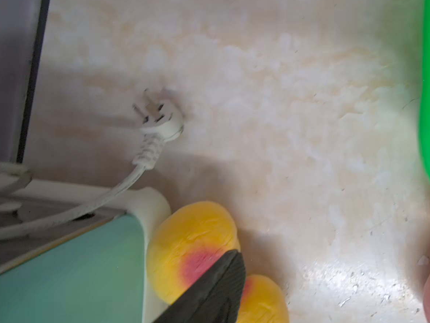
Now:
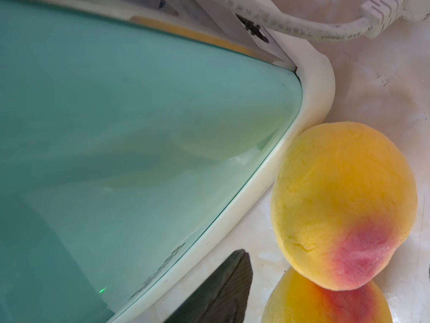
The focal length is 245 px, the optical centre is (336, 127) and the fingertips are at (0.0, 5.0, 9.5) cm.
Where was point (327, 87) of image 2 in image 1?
[156, 202]
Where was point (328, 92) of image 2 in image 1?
[159, 203]
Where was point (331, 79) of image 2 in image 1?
[157, 196]
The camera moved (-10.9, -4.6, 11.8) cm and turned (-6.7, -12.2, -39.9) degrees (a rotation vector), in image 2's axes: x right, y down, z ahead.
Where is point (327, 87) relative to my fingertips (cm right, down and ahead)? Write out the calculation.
Same point in image 1: (156, 202)
Lens distortion: small
Corrected for the turn = (156, 202) rotated by (6.7, 12.2, 39.9) degrees = (227, 67)
Shift in x = 227 − 327 = -100 px
Pixels from centre = 227 − 336 = -109 px
Depth = (focal length × move right − pixels from centre × move ahead) ÷ shift = (245 × (-10.9) − (-109) × 11.8) ÷ (-100) = (-2670.5 − (-1286.2)) ÷ (-100) = -1384.3 ÷ (-100) = 13.8 cm
Right of the camera ≈ -0.5 cm
Down from the camera ≈ -2.1 cm
Offset = (right, down, depth) − fingertips = (-0.5, -2.1, 13.8) − (0.0, 5.0, 9.5) = (-0.5, -7.1, 4.3) cm
Between the fingers? no
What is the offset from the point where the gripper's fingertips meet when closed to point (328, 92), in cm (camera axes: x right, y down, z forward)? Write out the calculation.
Same point in image 1: (159, 203)
Lens distortion: small
Corrected for the turn = (159, 203) rotated by (6.7, 12.2, 39.9) degrees = (229, 70)
Shift in x = 229 − 328 = -99 px
Pixels from centre = 229 − 336 = -107 px
Depth = (focal length × move right − pixels from centre × move ahead) ÷ shift = (245 × (-10.9) − (-107) × 11.8) ÷ (-99) = (-2670.5 − (-1262.6)) ÷ (-99) = -1407.9 ÷ (-99) = 14.2 cm
Right of the camera = (x − centre x) × depth ÷ focal length = (328 − 336) × 14.2 ÷ 245 = -0.5 cm
Down from the camera = (y − centre y) × depth ÷ focal length = (92 − 127) × 14.2 ÷ 245 = -2.0 cm
Offset = (right, down, depth) − fingertips = (-0.5, -2.0, 14.2) − (0.0, 5.0, 9.5) = (-0.5, -7.0, 4.7) cm
Between the fingers? no
